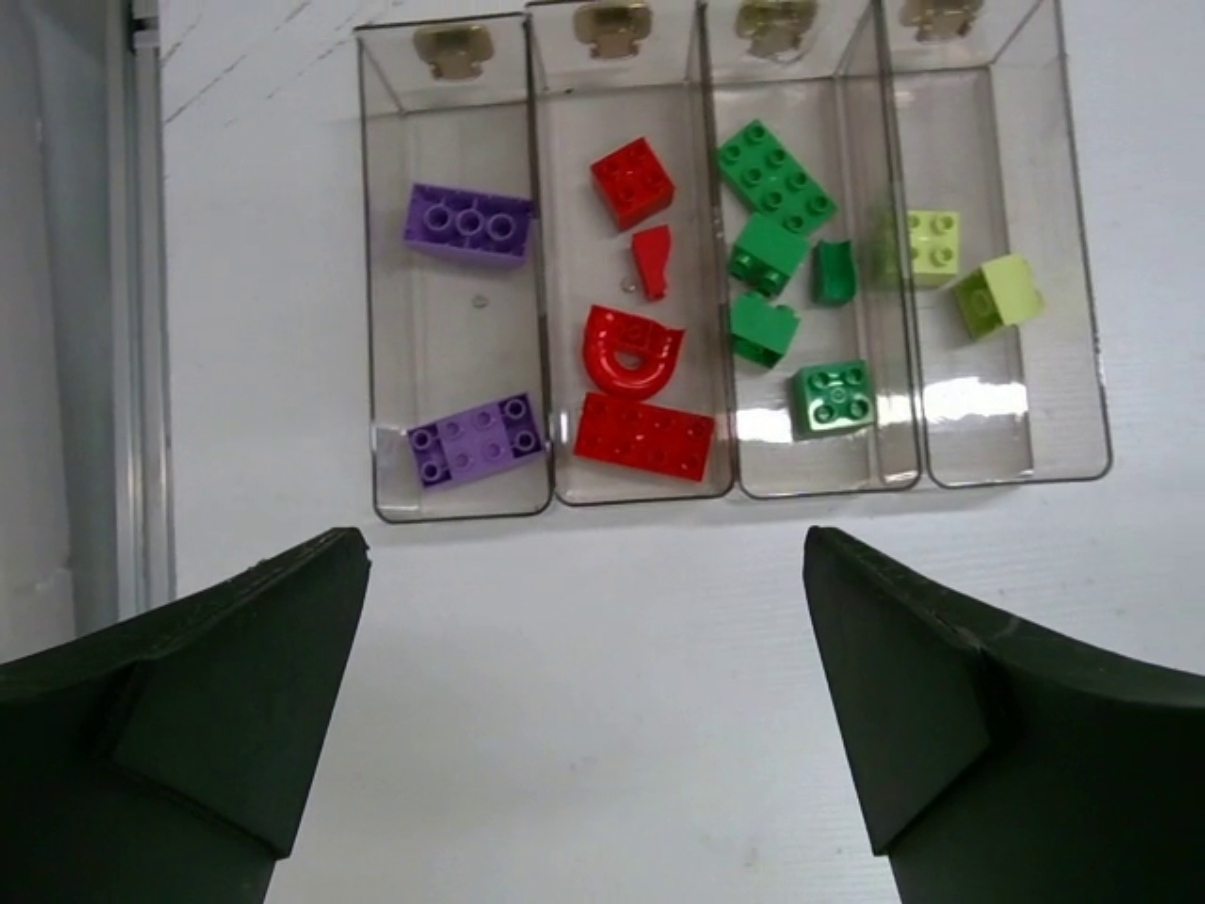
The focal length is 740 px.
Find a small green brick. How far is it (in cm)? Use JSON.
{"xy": [759, 168], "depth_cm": 36.8}
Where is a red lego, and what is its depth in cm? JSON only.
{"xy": [633, 183], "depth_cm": 36.4}
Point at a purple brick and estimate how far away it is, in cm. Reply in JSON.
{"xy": [471, 226], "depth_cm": 37.5}
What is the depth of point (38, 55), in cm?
47.8
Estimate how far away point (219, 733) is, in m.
0.10
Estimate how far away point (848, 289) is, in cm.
36.4
